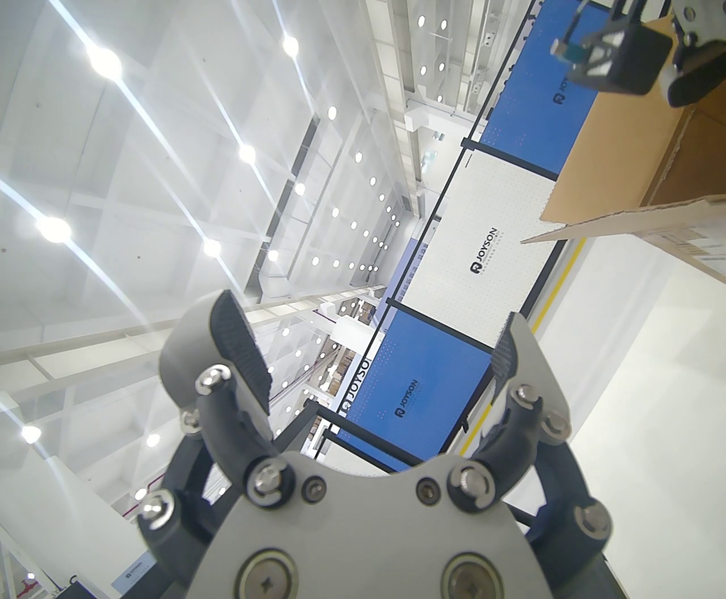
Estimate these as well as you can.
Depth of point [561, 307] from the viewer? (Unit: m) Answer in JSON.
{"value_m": 1.9}

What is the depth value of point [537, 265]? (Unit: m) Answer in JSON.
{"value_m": 2.2}

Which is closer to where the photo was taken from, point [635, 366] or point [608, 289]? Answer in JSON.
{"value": "point [635, 366]"}

